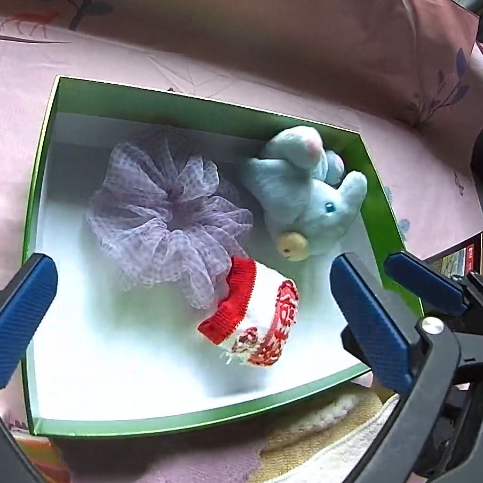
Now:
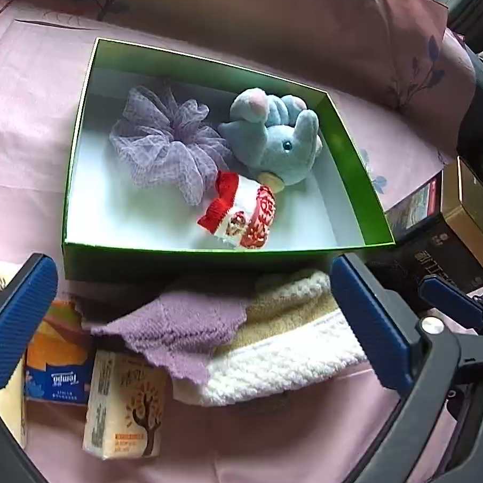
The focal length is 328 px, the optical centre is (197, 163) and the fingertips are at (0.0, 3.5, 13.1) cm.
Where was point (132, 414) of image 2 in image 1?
out of view
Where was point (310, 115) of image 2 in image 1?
[361, 178]
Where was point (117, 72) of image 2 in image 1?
[93, 117]
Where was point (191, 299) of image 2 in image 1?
[198, 460]
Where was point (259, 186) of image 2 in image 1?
[280, 281]
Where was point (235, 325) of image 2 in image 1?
[248, 474]
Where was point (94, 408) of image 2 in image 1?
out of view
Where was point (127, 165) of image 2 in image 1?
[112, 262]
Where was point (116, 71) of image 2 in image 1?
[92, 117]
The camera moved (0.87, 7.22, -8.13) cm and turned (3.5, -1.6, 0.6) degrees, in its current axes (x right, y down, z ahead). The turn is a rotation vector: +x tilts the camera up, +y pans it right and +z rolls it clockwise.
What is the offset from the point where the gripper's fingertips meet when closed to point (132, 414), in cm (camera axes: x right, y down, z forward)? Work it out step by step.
In image 1: out of view, so can't triangulate
Estimated depth ≈ 15.3 cm
Right of the camera ≈ -4.0 cm
Down from the camera ≈ 15.3 cm
From the fingertips = (right, down, depth) − fingertips = (-4.0, 15.3, 15.3) − (0.0, 3.5, 13.1) = (-4.0, 11.8, 2.2) cm
If I closed now, would that point be between the fingertips? no
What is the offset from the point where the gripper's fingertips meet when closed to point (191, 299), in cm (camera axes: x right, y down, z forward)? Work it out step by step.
In image 1: (198, 460)
Lens distortion: too large to triangulate
Estimated depth ≈ 18.4 cm
Right of the camera ≈ -0.4 cm
Down from the camera ≈ 8.1 cm
From the fingertips = (right, down, depth) − fingertips = (-0.4, 8.1, 18.4) − (0.0, 3.5, 13.1) = (-0.4, 4.6, 5.3) cm
If I closed now, would that point be between the fingertips? no
